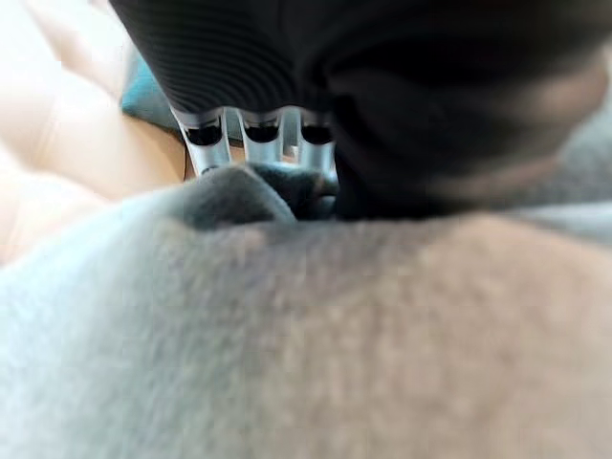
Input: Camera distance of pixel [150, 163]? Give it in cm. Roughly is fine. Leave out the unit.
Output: 55
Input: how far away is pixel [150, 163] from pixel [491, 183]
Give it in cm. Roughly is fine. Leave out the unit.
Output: 62
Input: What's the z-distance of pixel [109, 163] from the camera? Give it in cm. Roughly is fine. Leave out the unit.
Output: 47
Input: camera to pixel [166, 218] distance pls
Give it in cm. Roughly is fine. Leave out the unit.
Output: 7
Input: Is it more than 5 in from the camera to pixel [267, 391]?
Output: Nope
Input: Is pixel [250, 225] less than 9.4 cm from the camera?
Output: Yep
